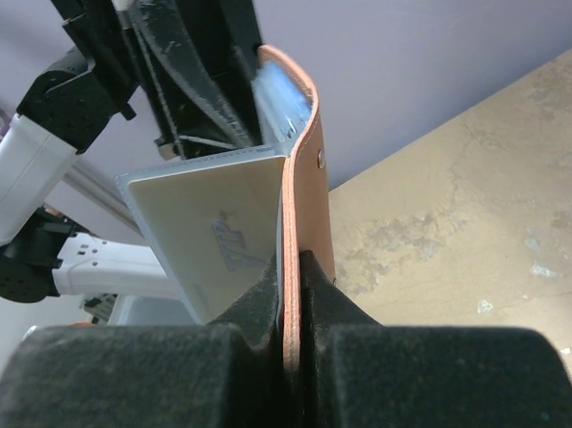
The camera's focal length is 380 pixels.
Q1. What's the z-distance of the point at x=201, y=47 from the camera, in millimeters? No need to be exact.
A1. 214

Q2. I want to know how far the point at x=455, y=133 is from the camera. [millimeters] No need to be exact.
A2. 605

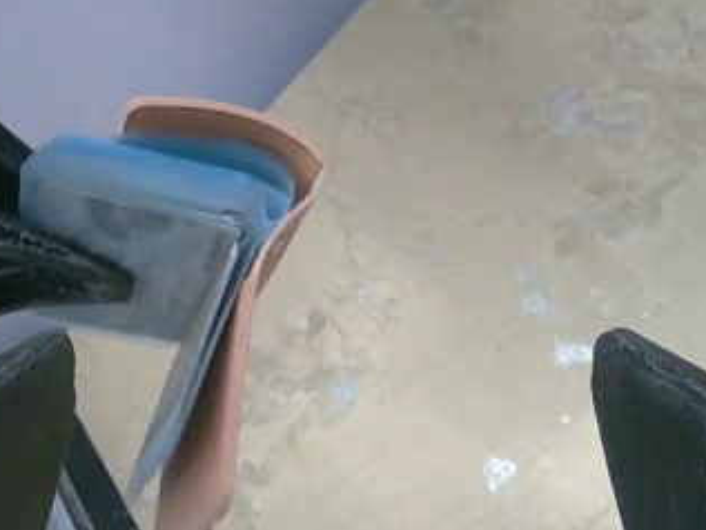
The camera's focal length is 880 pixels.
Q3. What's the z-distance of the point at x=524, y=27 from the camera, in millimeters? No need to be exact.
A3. 563

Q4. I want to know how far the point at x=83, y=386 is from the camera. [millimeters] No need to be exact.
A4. 623

